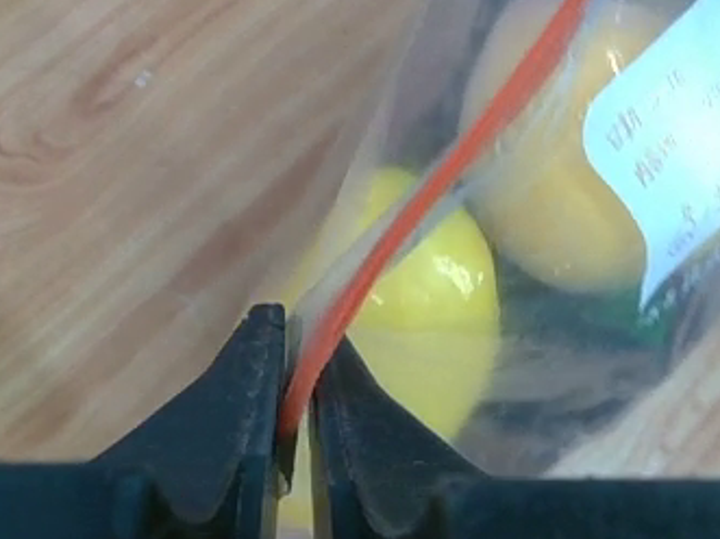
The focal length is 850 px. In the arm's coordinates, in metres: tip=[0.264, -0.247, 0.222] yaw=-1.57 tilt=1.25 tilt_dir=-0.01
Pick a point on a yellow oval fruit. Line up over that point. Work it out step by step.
Yellow oval fruit: at (553, 218)
Spot straight below the gripper: (272, 461)
Error right in the picture: about 0.065 m
Error up in the picture: about 0.043 m
Picture right, in the arm's axes = (cos(yaw), sin(yaw)) = (cos(-1.57), sin(-1.57)) = (0.001, -1.000)
Picture up, in the arm's axes = (-sin(yaw), cos(yaw)) = (1.000, 0.001)
Move = error right * picture right + error up * picture up = 0.065 * (0.001, -1.000) + 0.043 * (1.000, 0.001) = (0.043, -0.065) m
Goal = tip + move = (0.264, -0.247) + (0.043, -0.065) = (0.307, -0.312) m
Length of the move = sqrt(0.043^2 + (-0.065)^2) = 0.078 m
Already lined up (within 0.02 m)? 0.078 >= 0.02, so no
